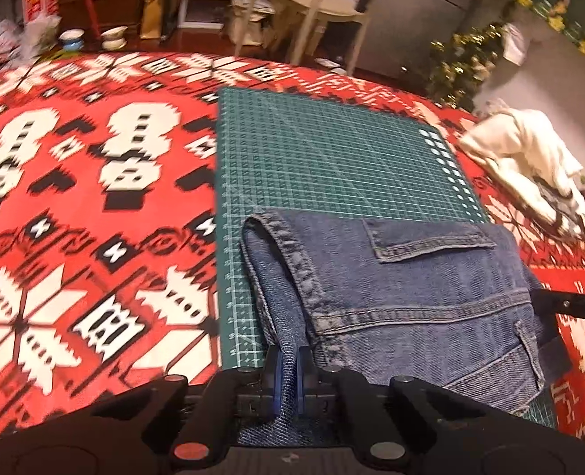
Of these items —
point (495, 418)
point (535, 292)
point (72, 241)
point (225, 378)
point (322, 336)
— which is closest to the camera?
point (495, 418)

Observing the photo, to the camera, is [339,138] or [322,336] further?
[339,138]

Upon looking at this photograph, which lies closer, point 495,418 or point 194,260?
point 495,418

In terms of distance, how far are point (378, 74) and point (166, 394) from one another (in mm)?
1939

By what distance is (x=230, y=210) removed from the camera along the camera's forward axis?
24.3 cm

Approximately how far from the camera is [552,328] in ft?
0.722

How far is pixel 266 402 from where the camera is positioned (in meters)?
0.094

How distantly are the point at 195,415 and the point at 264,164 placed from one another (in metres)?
0.238

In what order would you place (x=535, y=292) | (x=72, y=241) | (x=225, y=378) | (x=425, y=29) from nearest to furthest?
(x=225, y=378), (x=72, y=241), (x=535, y=292), (x=425, y=29)

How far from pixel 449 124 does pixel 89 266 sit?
1.664ft

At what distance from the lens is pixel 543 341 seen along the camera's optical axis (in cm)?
21.3

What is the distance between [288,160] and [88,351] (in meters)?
0.221

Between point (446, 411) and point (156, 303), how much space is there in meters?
0.171

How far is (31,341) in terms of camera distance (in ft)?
0.487

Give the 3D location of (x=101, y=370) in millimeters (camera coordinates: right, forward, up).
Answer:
(-109, 155, -73)

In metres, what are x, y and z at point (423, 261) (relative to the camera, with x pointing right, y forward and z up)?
(0.092, 0.222, -0.015)

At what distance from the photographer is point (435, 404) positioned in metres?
0.076

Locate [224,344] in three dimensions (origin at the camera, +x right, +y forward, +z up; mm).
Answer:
(-40, 184, -62)

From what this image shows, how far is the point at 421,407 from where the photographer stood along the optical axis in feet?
0.235

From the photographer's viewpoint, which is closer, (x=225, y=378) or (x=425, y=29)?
(x=225, y=378)

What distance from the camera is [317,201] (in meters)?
0.273

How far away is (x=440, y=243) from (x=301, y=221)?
0.108 metres

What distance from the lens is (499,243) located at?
25.4 centimetres
